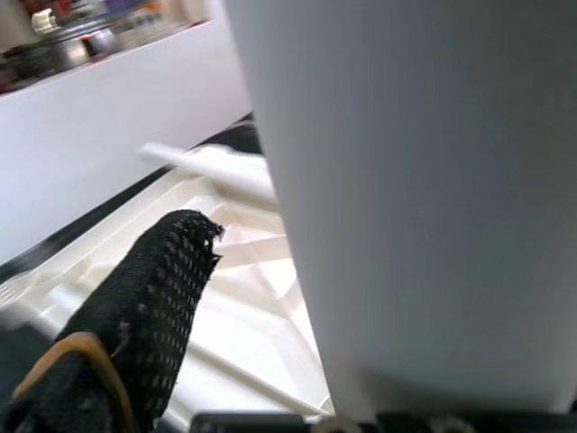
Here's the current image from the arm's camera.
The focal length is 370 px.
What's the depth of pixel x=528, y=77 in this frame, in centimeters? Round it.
3
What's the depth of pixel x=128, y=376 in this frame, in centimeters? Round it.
6
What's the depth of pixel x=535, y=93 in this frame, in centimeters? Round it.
4
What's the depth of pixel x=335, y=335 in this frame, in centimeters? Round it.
6
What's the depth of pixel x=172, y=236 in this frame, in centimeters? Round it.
8
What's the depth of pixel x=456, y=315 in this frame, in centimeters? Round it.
5
